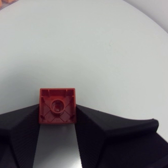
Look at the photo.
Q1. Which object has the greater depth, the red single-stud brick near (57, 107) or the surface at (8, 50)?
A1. surface at (8, 50)

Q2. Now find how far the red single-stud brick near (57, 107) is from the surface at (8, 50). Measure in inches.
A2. 4.1

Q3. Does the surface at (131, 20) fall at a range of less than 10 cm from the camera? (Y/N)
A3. N

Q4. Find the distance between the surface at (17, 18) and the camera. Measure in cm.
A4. 16.0

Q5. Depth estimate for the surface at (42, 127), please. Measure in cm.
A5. 10.5

